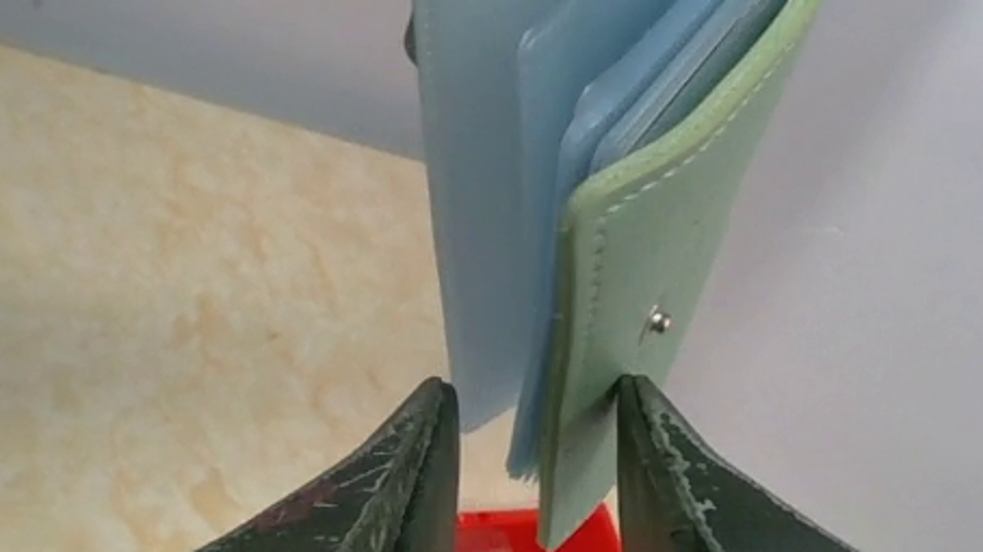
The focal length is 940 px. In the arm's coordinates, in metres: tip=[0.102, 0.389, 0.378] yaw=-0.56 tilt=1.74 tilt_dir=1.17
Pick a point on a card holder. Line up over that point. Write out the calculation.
Card holder: pixel (680, 228)
Where the gripper would land: (538, 395)
Error right in the picture ≈ -0.004 m
Error up in the picture ≈ 0.007 m
Picture right, in the arm's axes = (cos(yaw), sin(yaw)) = (cos(-0.56), sin(-0.56)) = (0.847, -0.531)
Picture up, in the arm's axes = (-sin(yaw), cos(yaw)) = (0.531, 0.847)
Move = error right × picture right + error up × picture up = -0.004 × (0.847, -0.531) + 0.007 × (0.531, 0.847) = (0.000, 0.008) m
New position = tip + move = (0.102, 0.389) + (0.000, 0.008) = (0.102, 0.397) m
Length of the move = √(0.000² + 0.008²) = 0.008 m
Lined up before moving (within 0.02 m)? 0.008 < 0.02, so yes
